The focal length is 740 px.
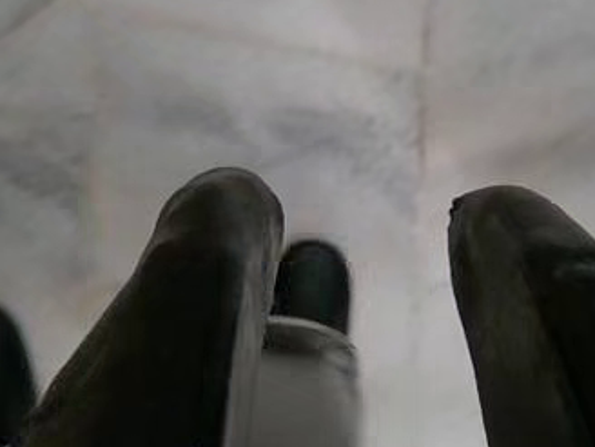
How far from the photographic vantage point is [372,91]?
0.66 meters

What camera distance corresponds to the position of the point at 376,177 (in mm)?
668

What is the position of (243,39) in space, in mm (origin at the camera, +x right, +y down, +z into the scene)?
(-49, -168, 659)

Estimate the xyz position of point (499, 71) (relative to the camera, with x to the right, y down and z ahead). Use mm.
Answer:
(186, -140, 665)

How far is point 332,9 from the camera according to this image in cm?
65.9

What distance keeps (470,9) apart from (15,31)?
16.34 inches

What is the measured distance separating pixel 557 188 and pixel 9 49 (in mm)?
515

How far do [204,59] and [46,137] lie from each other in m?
0.16

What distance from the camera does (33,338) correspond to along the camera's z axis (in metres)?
0.67

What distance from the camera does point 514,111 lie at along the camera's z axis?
2.189 feet

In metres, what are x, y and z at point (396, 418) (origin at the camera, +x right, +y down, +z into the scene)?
(0.090, 0.176, 0.682)

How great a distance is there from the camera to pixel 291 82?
2.172ft

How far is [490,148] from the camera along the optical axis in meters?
0.67

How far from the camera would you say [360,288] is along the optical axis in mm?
674

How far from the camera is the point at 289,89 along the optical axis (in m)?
0.66

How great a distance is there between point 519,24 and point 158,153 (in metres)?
0.35

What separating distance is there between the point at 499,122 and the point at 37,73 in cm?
42.3

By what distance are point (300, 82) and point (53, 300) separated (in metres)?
0.30
